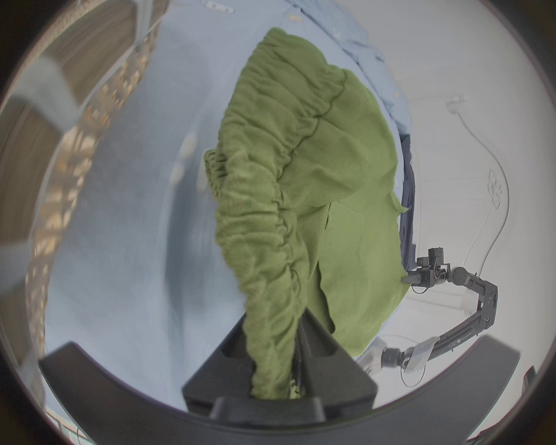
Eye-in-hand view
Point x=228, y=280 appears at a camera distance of 10 cm.
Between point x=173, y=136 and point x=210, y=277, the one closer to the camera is point x=173, y=136.
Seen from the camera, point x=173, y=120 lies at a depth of 7 cm.
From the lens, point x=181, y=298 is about 8 cm away.
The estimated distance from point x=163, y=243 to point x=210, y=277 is 4 cm.
